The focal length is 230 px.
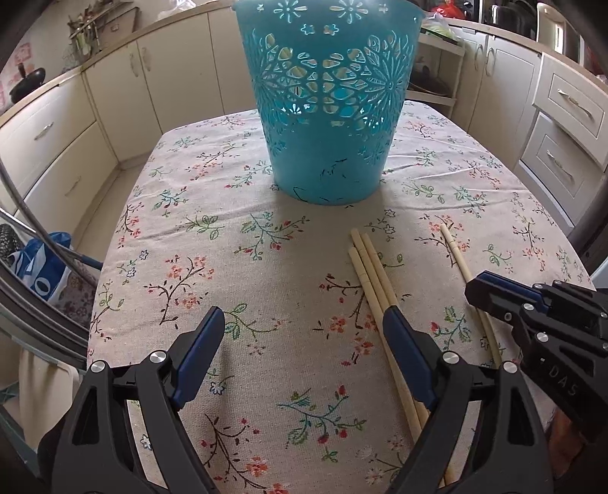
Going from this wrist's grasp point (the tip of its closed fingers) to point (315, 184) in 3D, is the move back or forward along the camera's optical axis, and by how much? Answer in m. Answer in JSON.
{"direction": "forward", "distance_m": 0.039}

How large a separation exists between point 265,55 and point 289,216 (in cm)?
11.8

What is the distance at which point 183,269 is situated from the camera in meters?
0.148

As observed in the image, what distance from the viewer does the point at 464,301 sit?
12.7cm

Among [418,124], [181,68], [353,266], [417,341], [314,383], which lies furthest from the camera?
[181,68]

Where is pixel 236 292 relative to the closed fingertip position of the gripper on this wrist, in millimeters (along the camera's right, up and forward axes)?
(-40, 7, 7)

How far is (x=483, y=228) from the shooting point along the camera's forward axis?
16.5 cm

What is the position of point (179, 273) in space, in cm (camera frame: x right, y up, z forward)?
(-8.6, -1.8, 14.6)

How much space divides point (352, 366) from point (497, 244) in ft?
0.544

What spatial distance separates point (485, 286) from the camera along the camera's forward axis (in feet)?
0.358

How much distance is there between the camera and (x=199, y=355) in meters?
0.081

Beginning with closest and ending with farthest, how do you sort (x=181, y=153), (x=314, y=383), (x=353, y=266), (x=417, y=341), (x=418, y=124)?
(x=417, y=341), (x=314, y=383), (x=353, y=266), (x=181, y=153), (x=418, y=124)

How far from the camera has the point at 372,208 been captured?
0.600ft

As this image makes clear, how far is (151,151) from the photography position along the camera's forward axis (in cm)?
105.3

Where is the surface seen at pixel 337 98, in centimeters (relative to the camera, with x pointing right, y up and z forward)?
(2.0, 8.3, 11.1)

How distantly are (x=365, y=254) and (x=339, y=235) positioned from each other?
0.079 feet

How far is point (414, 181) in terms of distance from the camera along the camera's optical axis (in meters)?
0.206

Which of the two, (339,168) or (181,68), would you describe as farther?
(181,68)

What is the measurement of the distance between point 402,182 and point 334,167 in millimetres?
89

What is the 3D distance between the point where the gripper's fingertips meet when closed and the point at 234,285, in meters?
0.045

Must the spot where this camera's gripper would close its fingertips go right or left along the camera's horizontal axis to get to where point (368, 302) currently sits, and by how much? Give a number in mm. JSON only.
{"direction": "right", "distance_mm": 40}

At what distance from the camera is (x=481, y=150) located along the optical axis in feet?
0.833

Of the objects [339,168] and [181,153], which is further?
[181,153]

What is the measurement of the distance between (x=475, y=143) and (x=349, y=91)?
0.304 metres

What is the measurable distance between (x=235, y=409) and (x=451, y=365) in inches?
3.96

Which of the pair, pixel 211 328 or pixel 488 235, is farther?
pixel 488 235

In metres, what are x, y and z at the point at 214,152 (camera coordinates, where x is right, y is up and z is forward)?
(-0.105, 0.113, 0.249)
